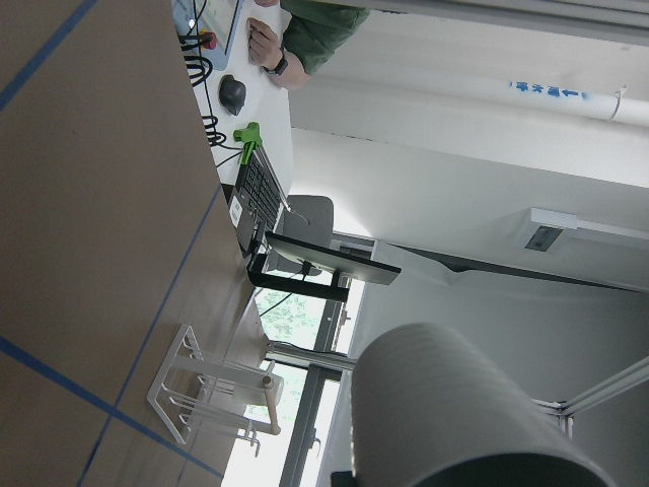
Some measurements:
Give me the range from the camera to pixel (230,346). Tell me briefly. Roughly 108.0 cm from the viewpoint.
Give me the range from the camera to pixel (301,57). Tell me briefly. Roughly 134.4 cm from the viewpoint.
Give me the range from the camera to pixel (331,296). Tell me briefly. Roughly 128.3 cm from the viewpoint.
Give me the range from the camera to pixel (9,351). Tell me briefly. Roughly 40.7 cm from the viewpoint.
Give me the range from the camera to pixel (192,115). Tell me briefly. Roughly 65.9 cm from the viewpoint.
